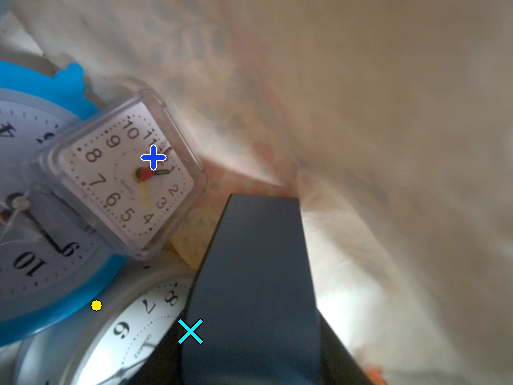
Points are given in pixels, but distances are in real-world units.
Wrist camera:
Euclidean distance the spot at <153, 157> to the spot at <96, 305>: 71 millimeters
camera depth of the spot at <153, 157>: 110 millimeters
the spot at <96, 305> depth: 99 millimeters
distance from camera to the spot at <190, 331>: 61 millimeters
